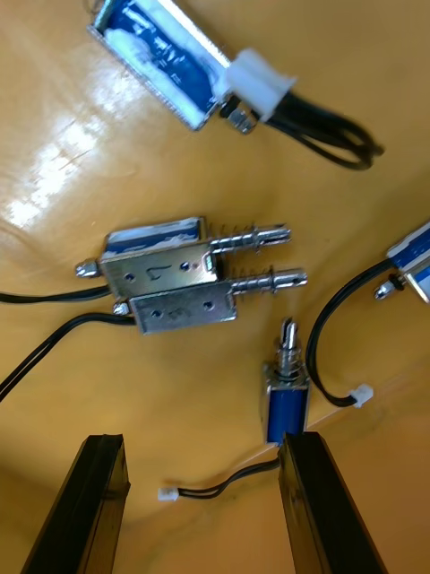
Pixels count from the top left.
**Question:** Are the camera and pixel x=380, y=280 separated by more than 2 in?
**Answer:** yes

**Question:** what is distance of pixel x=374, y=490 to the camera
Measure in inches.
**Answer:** 4.6 in

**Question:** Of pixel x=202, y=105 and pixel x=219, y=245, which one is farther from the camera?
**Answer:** pixel x=219, y=245

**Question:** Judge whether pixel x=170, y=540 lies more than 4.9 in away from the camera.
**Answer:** yes

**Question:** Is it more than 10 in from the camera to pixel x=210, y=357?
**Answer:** no

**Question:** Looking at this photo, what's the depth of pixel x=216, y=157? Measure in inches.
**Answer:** 3.7 in

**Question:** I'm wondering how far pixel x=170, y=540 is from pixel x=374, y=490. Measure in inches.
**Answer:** 3.9 in

